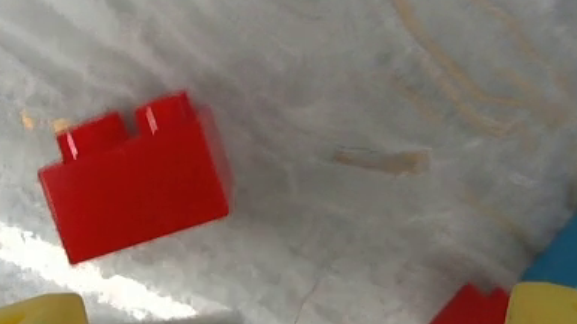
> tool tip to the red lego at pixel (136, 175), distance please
~39 mm
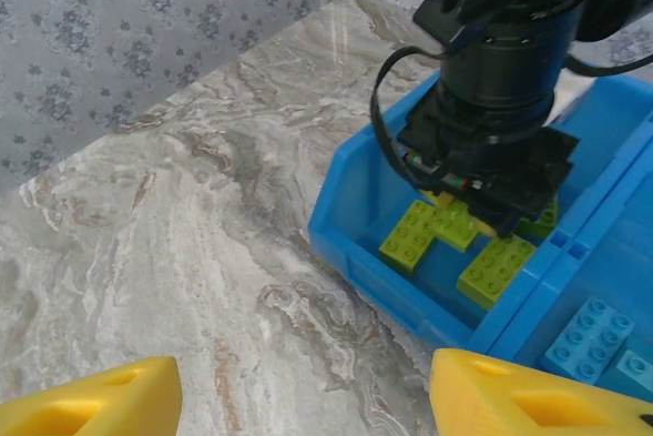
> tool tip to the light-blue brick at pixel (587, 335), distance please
~289 mm
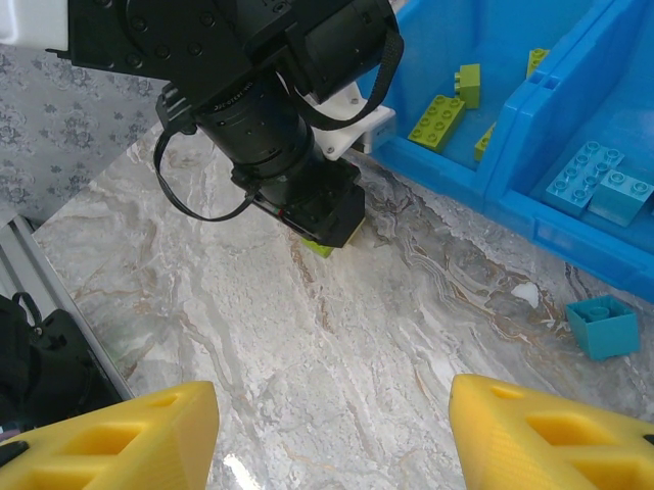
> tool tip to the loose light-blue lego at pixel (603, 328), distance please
~253 mm
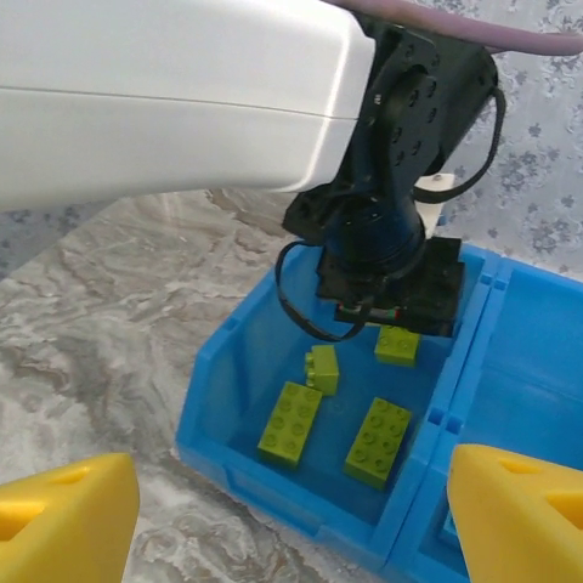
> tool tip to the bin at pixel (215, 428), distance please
~261 mm
